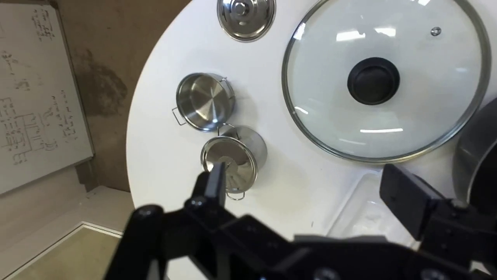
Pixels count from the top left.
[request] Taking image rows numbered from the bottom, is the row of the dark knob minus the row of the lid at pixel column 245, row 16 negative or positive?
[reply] Negative
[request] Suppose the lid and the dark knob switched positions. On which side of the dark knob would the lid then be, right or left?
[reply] Right
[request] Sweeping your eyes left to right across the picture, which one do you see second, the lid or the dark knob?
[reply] The dark knob
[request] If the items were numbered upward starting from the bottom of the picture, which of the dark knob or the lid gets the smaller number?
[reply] The dark knob
